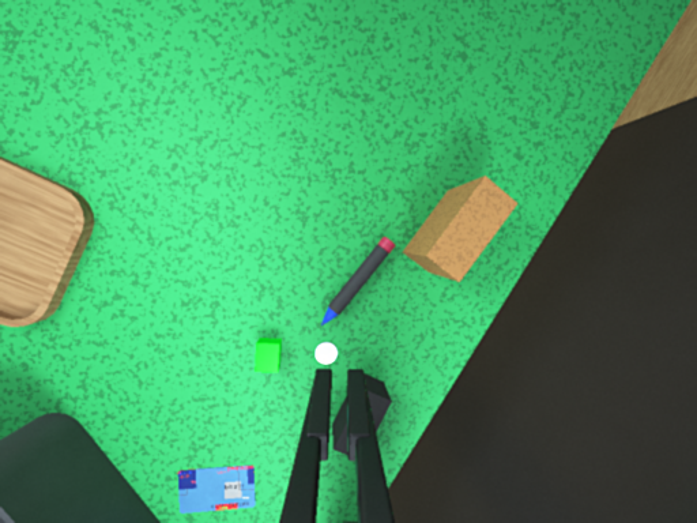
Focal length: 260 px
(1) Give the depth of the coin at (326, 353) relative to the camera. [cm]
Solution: 30.8cm
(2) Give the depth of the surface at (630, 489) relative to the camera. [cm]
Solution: 35.3cm
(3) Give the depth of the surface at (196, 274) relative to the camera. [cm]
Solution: 28.9cm
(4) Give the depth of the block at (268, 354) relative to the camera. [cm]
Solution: 28.7cm
